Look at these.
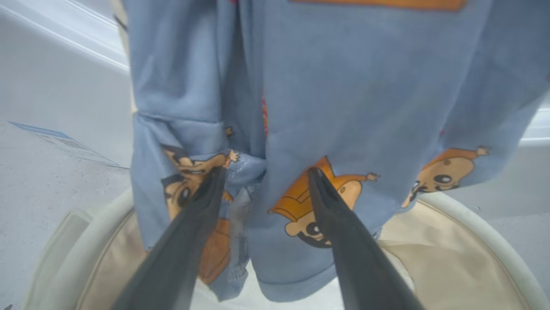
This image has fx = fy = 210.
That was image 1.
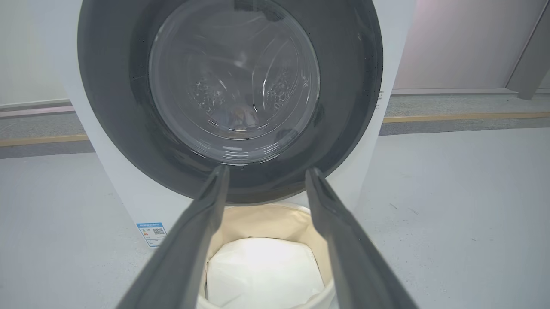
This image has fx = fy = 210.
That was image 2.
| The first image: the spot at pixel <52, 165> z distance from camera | 30.5 cm |
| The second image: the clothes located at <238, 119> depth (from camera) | 42.2 cm |
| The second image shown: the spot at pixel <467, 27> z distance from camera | 128.8 cm |
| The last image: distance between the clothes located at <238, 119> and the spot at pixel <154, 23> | 20.4 cm |
